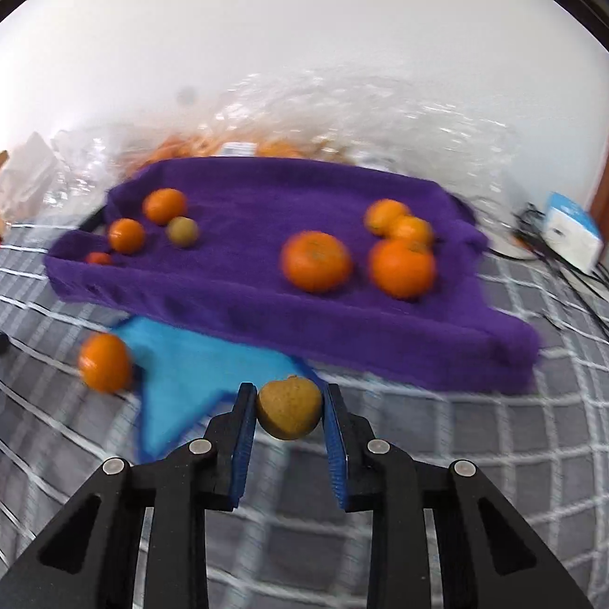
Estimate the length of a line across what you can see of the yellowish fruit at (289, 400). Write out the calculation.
Physical span ≈ 2.5 cm
Edge pixels: (289, 376), (289, 440)
Apparent span = 440 - 376 = 64 px
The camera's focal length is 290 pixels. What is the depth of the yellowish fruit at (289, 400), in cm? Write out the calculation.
Distance from the camera = focal length · physical span / apparent span = 290 · 2.5 / 64 = 11.3 cm
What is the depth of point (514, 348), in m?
0.127
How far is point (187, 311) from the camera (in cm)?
15.9
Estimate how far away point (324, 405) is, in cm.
10.9
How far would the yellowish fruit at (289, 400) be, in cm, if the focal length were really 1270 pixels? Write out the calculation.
Distance from the camera = focal length · physical span / apparent span = 1270 · 2.5 / 64 = 49.6 cm
